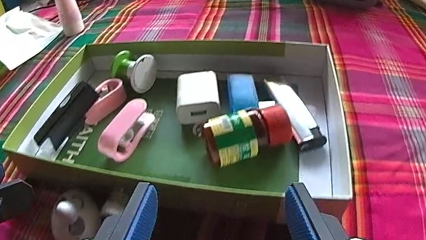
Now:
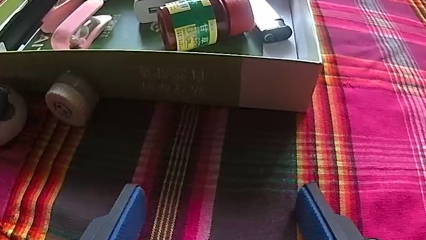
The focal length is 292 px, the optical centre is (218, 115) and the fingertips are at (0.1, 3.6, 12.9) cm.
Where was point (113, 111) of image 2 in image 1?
[162, 222]
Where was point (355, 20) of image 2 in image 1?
[385, 113]
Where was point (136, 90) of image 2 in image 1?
[183, 205]
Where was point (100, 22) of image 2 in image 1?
[144, 123]
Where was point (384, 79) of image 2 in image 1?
[408, 183]
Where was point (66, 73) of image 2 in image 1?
[119, 191]
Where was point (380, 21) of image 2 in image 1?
[410, 110]
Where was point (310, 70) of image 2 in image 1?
[342, 202]
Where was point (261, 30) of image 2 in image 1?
[298, 142]
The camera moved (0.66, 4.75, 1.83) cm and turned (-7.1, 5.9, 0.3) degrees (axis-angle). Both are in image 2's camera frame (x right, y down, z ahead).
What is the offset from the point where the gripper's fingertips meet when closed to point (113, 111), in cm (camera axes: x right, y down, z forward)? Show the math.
In image 1: (162, 222)
Lens distortion: too large to triangulate
Depth by eye ≈ 15.5 cm
Right of the camera ≈ -5.8 cm
Down from the camera ≈ -0.3 cm
From the fingertips = (right, down, depth) - fingertips = (-5.8, -0.3, 15.5) - (0.1, 3.6, 12.9) = (-5.9, -3.9, 2.6) cm
Between the fingers? no
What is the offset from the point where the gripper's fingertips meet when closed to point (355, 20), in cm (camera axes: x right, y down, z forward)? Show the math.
In image 1: (385, 113)
Lens distortion: too large to triangulate
Depth by eye ≈ 21.1 cm
Right of the camera ≈ 11.2 cm
Down from the camera ≈ -7.8 cm
From the fingertips = (right, down, depth) - fingertips = (11.2, -7.8, 21.1) - (0.1, 3.6, 12.9) = (11.1, -11.4, 8.2) cm
Between the fingers? no
